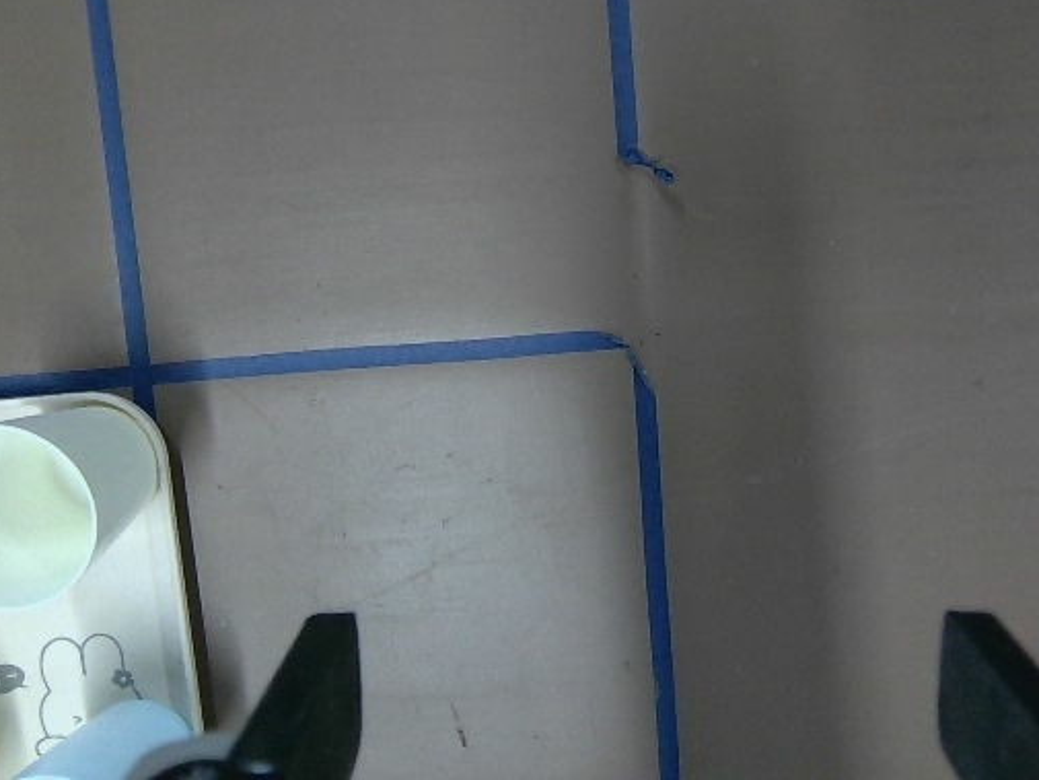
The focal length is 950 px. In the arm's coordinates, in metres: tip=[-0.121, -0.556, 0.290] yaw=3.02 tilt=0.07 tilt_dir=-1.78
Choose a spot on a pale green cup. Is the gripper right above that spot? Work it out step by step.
Pale green cup: at (3, 515)
Going straight down, the gripper lands at: (613, 380)
Gap right in the image: about -0.279 m
Gap up in the image: about -0.052 m
Image right, in the arm's axes = (cos(yaw), sin(yaw)) = (cos(3.02), sin(3.02)) = (-0.993, 0.121)
Image up, in the arm's axes = (-sin(yaw), cos(yaw)) = (-0.121, -0.993)
Move = gap right * image right + gap up * image up = -0.279 * (-0.993, 0.121) + (-0.052) * (-0.121, -0.993) = (0.283, 0.018) m
Target = tip + move = (-0.121, -0.556) + (0.283, 0.018) = (0.162, -0.538) m
Length of the move = sqrt(0.283^2 + 0.018^2) = 0.284 m
Lined up (within 0.02 m)? 0.284 >= 0.02, so no
